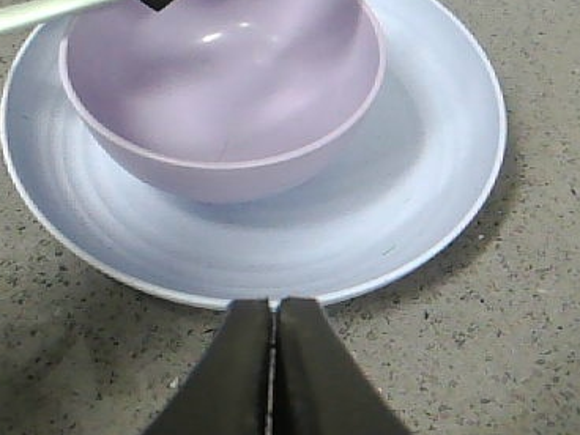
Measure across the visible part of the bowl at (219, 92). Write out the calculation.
Actual size ≈ 12.5 cm
Edge pixels: (84, 121), (385, 58)
Apparent size = √((385 − 84)² + (121 − 58)²) = 308 px
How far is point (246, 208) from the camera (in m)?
0.34
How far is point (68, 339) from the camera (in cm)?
30.6
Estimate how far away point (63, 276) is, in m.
0.33
